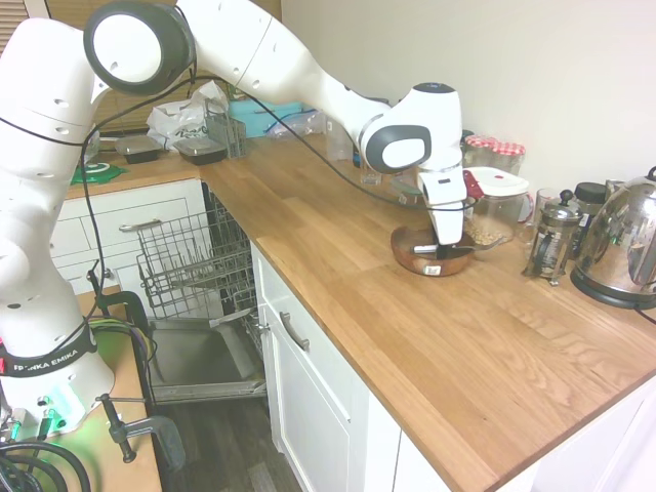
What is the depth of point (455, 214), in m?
0.67
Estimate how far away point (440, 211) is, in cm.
67.4
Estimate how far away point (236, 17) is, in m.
0.50
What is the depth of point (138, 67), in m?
0.45
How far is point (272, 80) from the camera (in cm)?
54.8
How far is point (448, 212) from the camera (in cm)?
67.2
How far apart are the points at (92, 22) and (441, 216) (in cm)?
54.4
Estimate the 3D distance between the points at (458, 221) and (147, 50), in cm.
51.4
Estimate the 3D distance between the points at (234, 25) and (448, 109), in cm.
33.8
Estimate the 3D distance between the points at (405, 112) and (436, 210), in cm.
17.0
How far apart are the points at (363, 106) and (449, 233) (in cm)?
27.4
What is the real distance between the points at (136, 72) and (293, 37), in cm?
21.5
